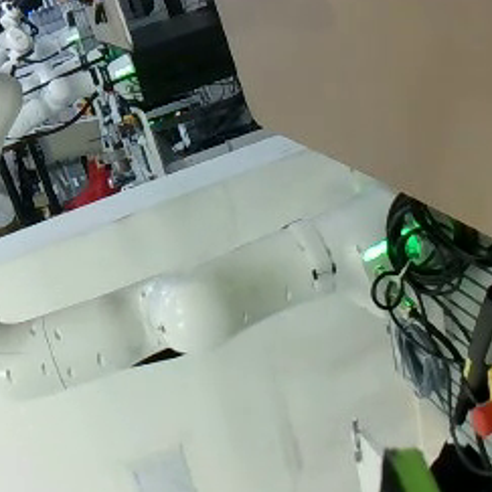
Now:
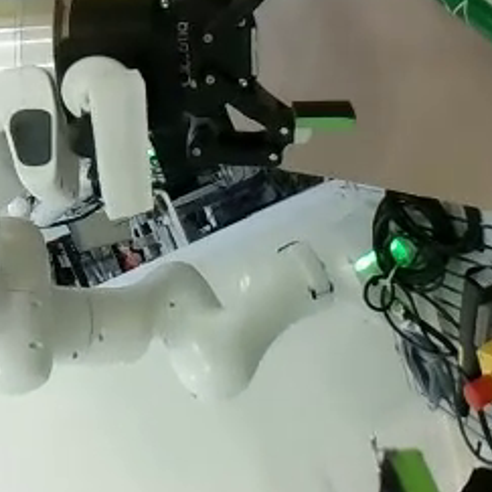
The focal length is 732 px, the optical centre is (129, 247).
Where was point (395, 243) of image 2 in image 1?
[411, 239]
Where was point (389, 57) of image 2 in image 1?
[461, 76]
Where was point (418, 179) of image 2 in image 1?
[467, 208]
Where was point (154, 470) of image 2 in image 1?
[116, 407]
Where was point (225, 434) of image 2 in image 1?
[191, 375]
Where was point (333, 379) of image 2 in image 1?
[304, 327]
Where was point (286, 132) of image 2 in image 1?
moved
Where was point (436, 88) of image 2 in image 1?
out of view
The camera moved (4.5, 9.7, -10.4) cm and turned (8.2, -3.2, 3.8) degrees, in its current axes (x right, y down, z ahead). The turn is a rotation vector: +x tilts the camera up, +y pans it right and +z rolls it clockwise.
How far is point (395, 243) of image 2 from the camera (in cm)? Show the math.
Match in image 1: (411, 239)
Lens distortion: too large to triangulate
Depth ≈ 99.6 cm
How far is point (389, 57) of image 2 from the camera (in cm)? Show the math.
Match in image 1: (461, 76)
Lens distortion: too large to triangulate
Depth ≈ 63.2 cm
